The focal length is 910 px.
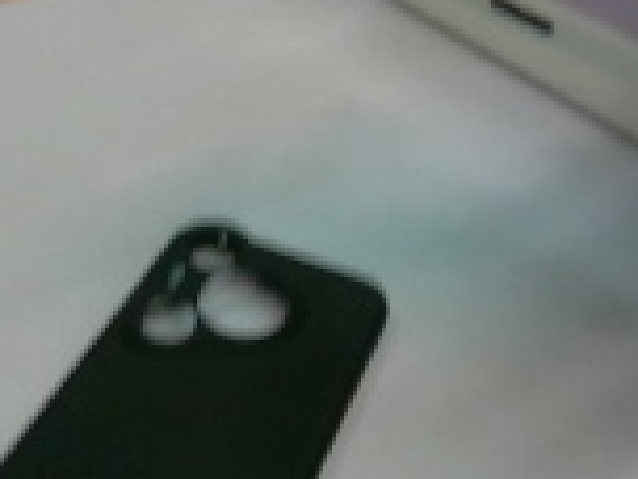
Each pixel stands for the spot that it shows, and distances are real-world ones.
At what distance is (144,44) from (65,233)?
13.6 centimetres

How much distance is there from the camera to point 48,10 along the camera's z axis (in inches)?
16.97

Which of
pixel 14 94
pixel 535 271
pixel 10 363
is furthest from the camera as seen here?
pixel 14 94

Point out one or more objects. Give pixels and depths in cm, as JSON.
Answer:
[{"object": "black phone case", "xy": [157, 476], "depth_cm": 23.6}]

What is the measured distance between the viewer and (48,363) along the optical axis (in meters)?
0.270

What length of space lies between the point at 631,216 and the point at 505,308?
3.31 inches

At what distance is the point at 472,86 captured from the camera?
42.7 cm

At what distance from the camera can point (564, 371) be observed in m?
0.300

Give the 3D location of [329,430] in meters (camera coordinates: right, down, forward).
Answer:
(0.002, 0.054, 0.258)

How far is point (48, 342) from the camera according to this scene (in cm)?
27.7

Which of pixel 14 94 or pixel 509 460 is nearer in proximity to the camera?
pixel 509 460

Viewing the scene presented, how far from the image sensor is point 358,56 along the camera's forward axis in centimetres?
43.3

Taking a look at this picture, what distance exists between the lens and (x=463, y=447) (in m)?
0.271

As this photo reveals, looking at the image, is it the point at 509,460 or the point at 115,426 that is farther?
the point at 509,460

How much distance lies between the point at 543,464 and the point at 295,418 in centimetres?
7.4

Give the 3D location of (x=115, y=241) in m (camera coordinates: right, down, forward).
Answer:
(-0.072, 0.001, 0.315)

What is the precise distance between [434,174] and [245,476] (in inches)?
6.76

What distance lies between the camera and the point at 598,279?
1.106 feet
